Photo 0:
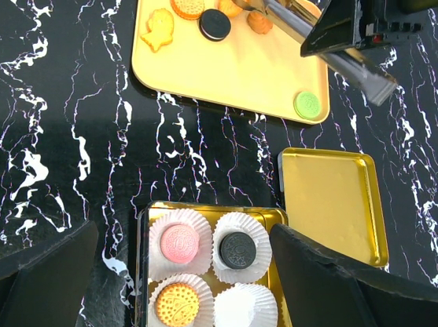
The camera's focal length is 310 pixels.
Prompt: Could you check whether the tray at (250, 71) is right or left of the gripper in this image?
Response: Right

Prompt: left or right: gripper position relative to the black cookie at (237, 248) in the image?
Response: Left

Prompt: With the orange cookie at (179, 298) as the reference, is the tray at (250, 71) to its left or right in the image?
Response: Right

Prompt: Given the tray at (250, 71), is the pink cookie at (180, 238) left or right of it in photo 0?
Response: Left

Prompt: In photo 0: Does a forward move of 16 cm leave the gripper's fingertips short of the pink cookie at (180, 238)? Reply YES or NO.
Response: NO

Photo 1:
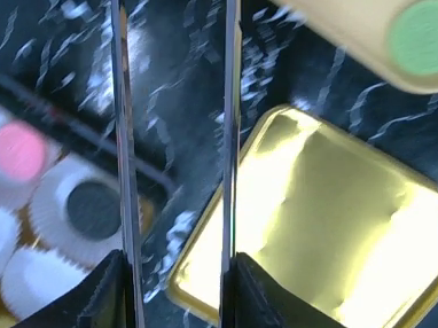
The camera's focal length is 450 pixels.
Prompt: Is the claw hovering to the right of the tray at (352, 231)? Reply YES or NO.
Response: NO

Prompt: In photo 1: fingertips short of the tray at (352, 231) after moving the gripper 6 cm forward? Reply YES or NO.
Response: YES

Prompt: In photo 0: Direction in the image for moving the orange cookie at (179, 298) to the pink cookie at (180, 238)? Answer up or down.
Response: Up

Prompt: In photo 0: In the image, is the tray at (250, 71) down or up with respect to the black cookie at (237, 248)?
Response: Up

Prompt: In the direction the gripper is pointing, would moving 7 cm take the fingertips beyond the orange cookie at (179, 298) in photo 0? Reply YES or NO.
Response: YES

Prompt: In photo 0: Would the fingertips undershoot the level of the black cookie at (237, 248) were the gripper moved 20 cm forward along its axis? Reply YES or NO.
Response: NO

